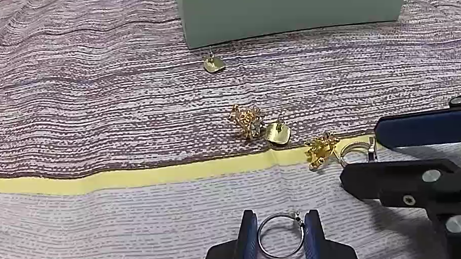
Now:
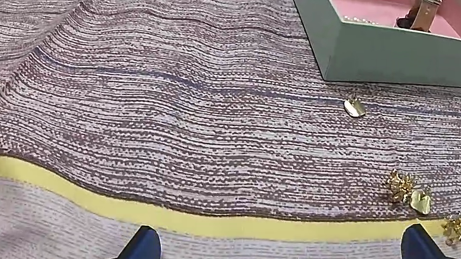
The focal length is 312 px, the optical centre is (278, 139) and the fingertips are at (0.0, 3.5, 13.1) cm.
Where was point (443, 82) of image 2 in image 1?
[320, 24]
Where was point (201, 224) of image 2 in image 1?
[69, 186]
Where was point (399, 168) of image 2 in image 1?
[254, 107]
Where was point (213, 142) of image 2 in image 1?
[84, 120]
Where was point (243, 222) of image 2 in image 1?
[99, 177]
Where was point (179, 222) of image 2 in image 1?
[53, 187]
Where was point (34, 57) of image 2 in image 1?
out of view
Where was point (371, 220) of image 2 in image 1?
[219, 158]
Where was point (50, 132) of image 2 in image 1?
out of view
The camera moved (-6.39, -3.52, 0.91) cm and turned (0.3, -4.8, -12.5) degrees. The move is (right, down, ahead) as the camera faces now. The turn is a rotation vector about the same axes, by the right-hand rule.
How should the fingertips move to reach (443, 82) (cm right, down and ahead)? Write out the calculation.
In image 1: (320, 24)
Lens distortion: too large to triangulate
Estimated depth ≈ 22.8 cm
Right of the camera ≈ 13.5 cm
Down from the camera ≈ -4.7 cm
Offset = (right, down, depth) - fingertips = (13.5, -4.7, 22.8) - (0.0, 3.5, 13.1) = (13.5, -8.2, 9.7) cm
Between the fingers? no
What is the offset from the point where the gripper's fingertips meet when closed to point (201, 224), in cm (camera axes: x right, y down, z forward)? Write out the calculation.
In image 1: (69, 186)
Lens distortion: too large to triangulate
Estimated depth ≈ 12.8 cm
Right of the camera ≈ -3.3 cm
Down from the camera ≈ 3.7 cm
Offset = (right, down, depth) - fingertips = (-3.3, 3.7, 12.8) - (0.0, 3.5, 13.1) = (-3.3, 0.2, -0.3) cm
Between the fingers? maybe
